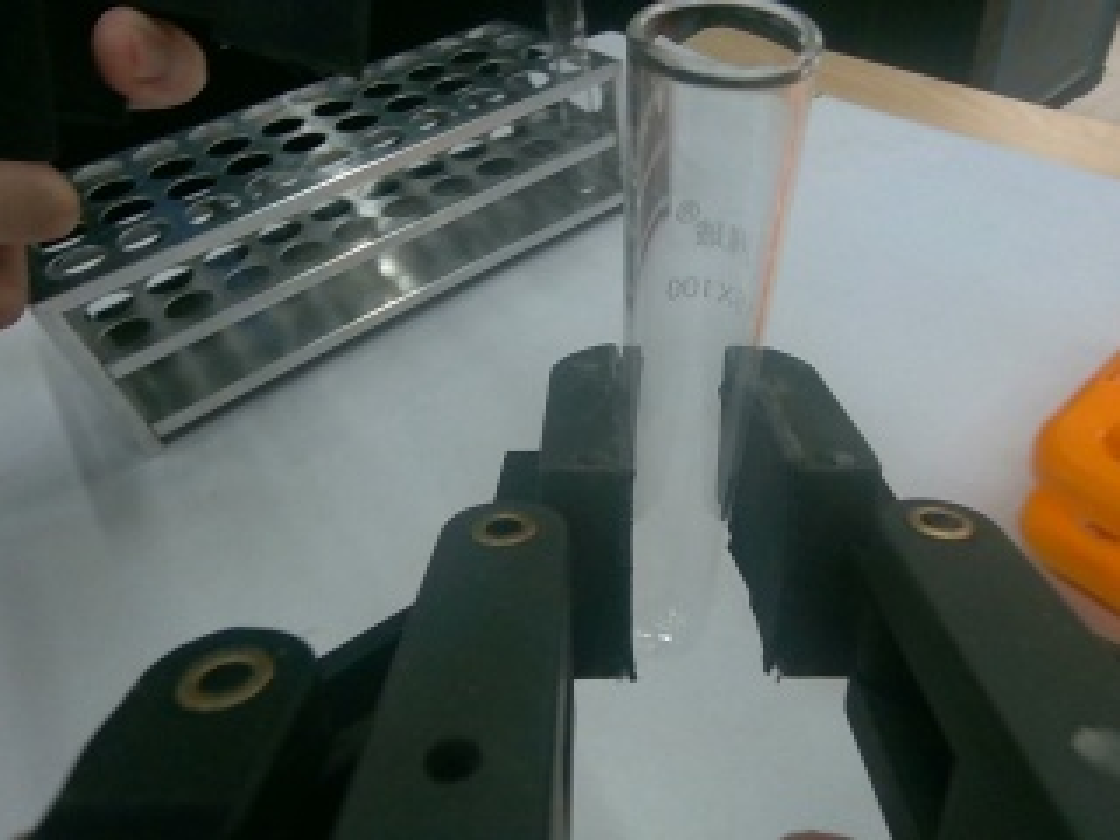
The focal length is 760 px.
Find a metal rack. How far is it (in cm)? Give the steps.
Position in the image: (260, 194)
Endpoints: (57, 340), (595, 56)
Size in pixels = √((595 - 57)² + (340 - 56)²) = 608 px
True size ≈ 23.7 cm
Depth = focal length × true size / size in pixels = 760 × 23.7 / 608 = 29.6 cm
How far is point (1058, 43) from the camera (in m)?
1.570
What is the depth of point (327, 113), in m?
0.334
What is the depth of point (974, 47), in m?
1.361
